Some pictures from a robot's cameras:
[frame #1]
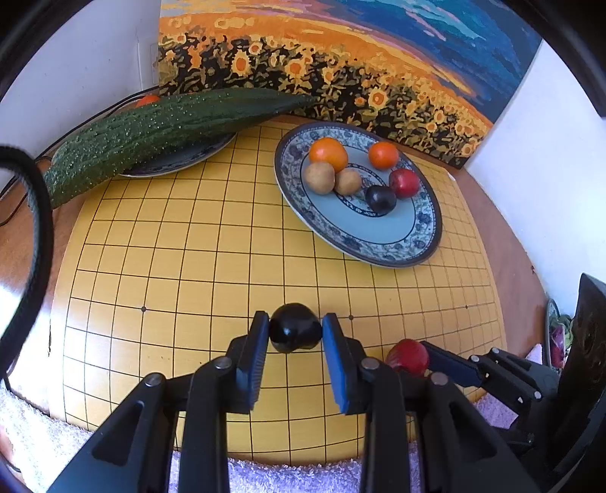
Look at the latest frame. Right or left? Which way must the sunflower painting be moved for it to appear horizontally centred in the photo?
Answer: left
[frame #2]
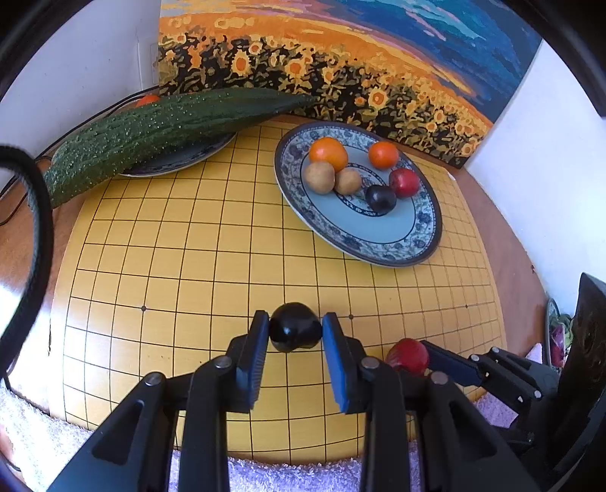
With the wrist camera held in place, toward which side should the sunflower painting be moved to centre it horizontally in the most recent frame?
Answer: left
